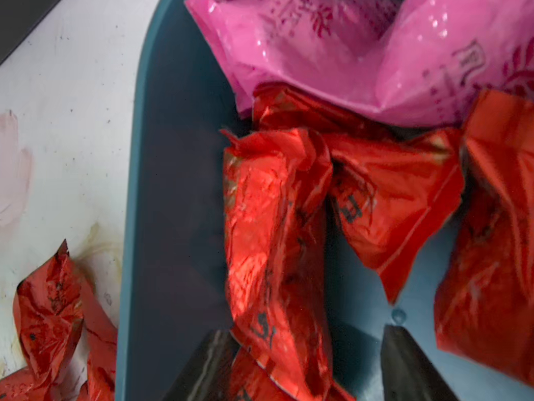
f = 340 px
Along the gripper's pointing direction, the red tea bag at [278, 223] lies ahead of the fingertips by 30 mm.
